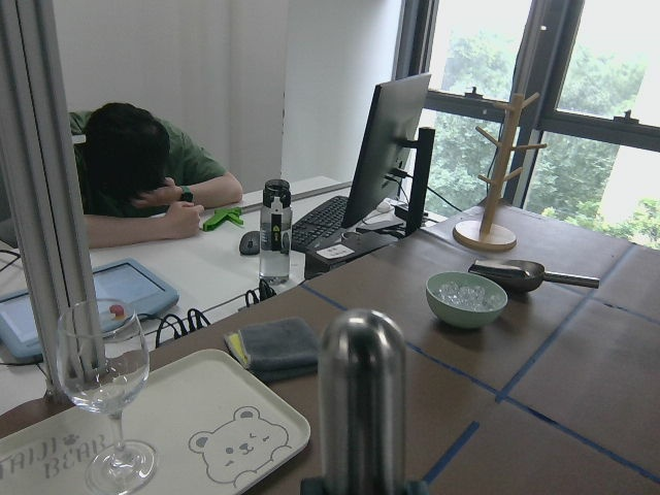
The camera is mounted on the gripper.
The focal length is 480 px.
> Please compute the straight-line distance between the spot at pixel [553, 349] and the spot at pixel [264, 36].
A: 135.8 centimeters B: 203.1 centimeters
B
> Tell which is farther away: the spot at pixel [394, 91] or the spot at pixel [553, 349].
A: the spot at pixel [394, 91] B: the spot at pixel [553, 349]
A
> Compared with the spot at pixel [619, 421], is the spot at pixel [238, 136] closer to the camera?
A: Yes B: No
B
> Out of the spot at pixel [500, 464] and the spot at pixel [380, 222], which is closer in?
A: the spot at pixel [500, 464] B: the spot at pixel [380, 222]
A
> i need the depth for the spot at pixel [264, 36]
A: 816.6 centimeters B: 431.6 centimeters C: 228.1 centimeters D: 120.6 centimeters
C
